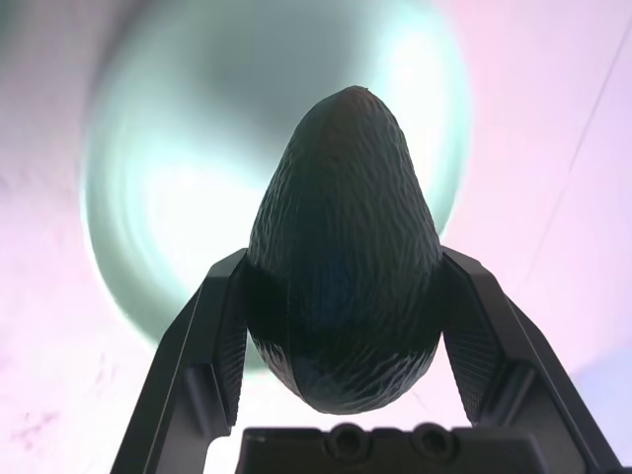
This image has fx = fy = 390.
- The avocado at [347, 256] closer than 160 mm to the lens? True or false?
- true
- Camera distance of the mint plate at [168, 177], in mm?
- 159 mm.
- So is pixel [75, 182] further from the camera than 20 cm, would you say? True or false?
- false
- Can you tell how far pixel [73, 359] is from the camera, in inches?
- That's 7.0 in.
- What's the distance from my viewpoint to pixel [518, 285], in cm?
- Estimated at 33.3 cm.
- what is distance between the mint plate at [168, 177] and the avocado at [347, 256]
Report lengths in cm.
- About 10.2 cm apart.
